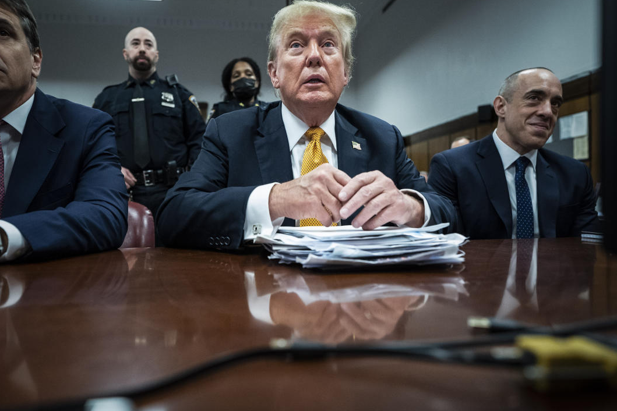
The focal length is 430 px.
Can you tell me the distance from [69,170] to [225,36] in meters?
7.24

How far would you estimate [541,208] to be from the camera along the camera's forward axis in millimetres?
1963

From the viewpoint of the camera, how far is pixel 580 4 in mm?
3421

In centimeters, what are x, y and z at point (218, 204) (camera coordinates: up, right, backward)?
(0, -22, -102)

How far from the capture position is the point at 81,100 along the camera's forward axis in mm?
7204

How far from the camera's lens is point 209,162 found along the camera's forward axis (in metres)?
1.35

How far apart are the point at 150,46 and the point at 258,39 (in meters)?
4.84

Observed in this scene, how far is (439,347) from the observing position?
0.30m

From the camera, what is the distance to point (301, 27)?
1.47 m

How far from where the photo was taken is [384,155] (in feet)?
4.73

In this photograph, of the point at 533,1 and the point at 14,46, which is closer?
the point at 14,46

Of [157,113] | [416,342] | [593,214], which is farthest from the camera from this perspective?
[157,113]

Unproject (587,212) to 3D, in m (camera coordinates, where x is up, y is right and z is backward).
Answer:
(-0.03, 1.29, -2.04)

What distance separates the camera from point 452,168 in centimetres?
203

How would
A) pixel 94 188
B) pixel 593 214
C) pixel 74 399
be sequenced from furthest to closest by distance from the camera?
pixel 593 214 > pixel 94 188 > pixel 74 399

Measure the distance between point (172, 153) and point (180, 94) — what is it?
1.74 ft

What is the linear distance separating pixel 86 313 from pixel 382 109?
24.5 feet

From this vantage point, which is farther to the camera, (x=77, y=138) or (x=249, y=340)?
(x=77, y=138)

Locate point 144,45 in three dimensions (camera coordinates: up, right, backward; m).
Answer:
(1.29, -1.31, -3.35)

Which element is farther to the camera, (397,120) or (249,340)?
(397,120)

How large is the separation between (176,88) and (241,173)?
244 centimetres

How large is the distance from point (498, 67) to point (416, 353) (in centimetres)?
473

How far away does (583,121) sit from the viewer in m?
3.55
